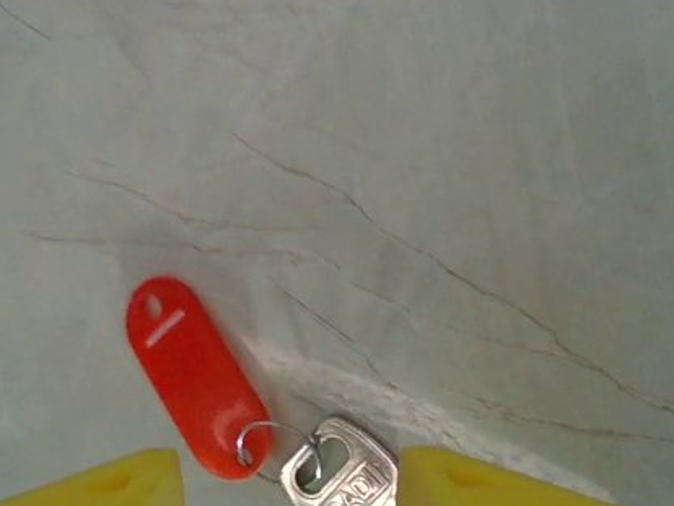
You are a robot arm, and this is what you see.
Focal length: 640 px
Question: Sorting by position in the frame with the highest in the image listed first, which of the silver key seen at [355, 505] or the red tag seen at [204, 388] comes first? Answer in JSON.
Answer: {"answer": "the red tag"}

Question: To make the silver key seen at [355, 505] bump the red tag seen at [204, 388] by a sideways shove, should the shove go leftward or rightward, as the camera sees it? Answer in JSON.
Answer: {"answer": "leftward"}

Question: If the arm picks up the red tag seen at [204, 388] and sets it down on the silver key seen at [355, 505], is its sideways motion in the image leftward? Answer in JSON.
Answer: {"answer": "no"}

